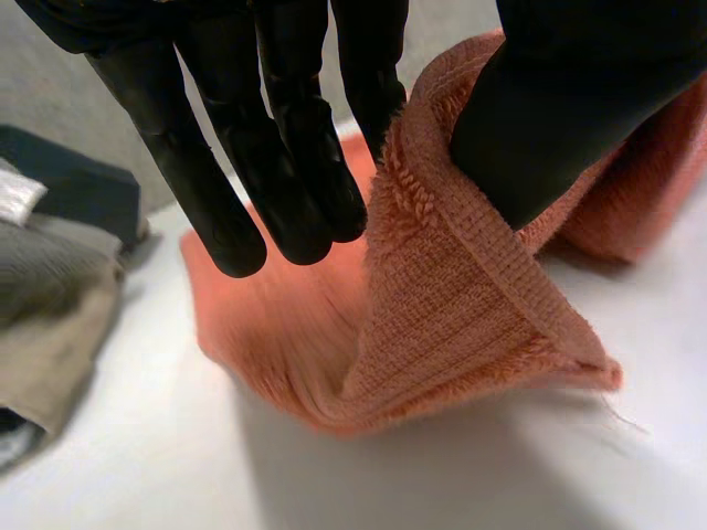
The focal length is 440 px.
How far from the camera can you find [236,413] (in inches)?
6.87

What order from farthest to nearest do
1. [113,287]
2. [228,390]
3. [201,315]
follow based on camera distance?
[113,287] → [201,315] → [228,390]

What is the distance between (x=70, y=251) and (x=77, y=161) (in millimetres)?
148

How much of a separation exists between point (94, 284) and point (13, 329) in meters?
0.056

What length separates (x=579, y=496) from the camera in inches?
4.66

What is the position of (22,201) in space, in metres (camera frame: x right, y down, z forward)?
(-0.200, -0.040, 0.258)

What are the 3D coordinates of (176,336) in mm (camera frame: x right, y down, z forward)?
(-103, 39, 249)

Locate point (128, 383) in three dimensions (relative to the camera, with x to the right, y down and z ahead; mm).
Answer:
(-117, 59, 223)

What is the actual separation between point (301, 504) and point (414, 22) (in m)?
0.714

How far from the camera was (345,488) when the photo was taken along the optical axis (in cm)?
13.6

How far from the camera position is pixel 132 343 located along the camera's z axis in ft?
0.849

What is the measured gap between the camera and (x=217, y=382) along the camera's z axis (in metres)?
0.197

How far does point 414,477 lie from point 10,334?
0.245 meters

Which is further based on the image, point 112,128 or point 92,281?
point 112,128

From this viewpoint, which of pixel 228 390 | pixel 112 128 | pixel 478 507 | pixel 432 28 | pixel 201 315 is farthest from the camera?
pixel 432 28

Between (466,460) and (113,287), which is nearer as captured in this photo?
(466,460)

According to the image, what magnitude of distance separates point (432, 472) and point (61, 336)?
0.710 ft

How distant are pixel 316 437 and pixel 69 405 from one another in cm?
14.0

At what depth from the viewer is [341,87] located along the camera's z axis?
2.175 ft

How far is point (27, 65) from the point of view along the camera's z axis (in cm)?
52.1

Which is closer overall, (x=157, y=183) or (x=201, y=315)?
(x=201, y=315)

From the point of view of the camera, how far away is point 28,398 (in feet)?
0.651

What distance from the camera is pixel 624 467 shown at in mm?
123
